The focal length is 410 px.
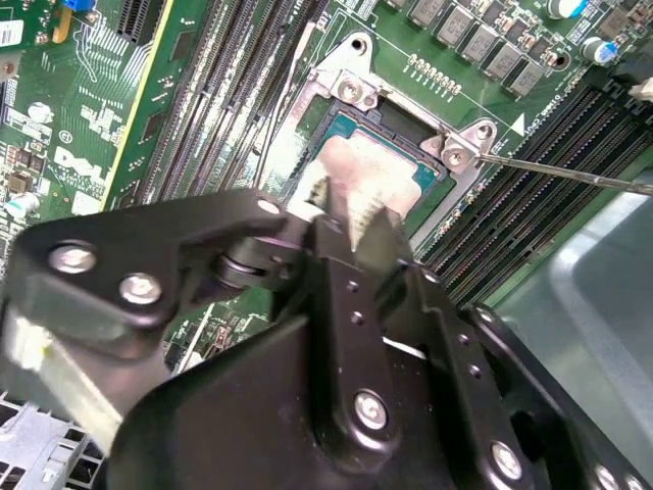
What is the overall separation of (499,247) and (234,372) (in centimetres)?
14.2

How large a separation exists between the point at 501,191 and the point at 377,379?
11.5 cm

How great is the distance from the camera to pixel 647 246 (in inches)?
5.77

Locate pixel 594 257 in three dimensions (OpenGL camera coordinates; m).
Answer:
(0.111, -0.007, -0.165)

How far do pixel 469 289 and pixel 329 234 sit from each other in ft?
0.34

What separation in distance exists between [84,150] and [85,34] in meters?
0.04

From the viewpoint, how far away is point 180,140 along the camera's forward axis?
6.13 inches

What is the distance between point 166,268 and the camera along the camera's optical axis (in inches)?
2.97

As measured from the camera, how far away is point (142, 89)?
0.12 metres

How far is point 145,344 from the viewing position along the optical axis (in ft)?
0.22

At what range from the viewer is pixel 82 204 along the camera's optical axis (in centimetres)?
17.8

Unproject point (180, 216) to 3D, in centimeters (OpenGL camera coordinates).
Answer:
(-3.3, 0.6, -9.1)

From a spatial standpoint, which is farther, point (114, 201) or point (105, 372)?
point (114, 201)

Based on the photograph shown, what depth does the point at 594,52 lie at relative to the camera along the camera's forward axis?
129 mm

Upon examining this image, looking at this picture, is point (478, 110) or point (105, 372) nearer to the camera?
point (105, 372)

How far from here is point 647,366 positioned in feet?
0.42

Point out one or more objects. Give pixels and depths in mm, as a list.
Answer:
- thin metal lever (571, 177): 112 mm
- black-framed socket (352, 121): 148 mm
- cpu (372, 164): 153 mm
